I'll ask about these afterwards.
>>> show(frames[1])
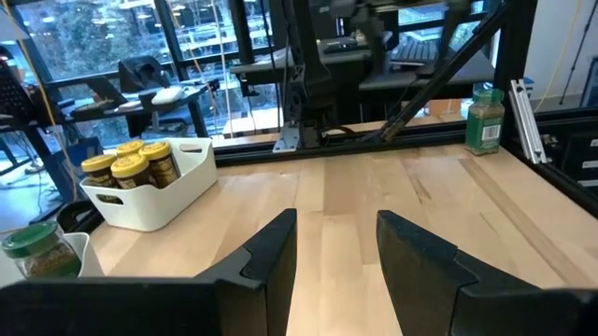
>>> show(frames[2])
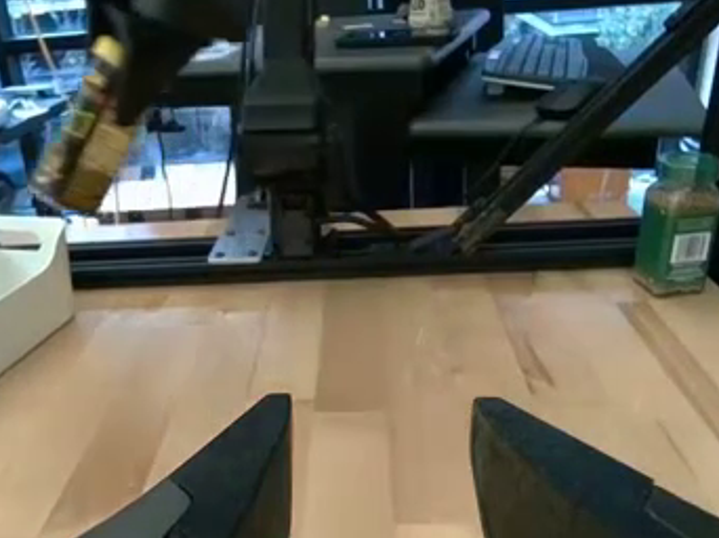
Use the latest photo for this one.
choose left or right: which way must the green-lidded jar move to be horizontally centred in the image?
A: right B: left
B
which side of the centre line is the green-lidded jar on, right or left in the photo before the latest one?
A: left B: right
B
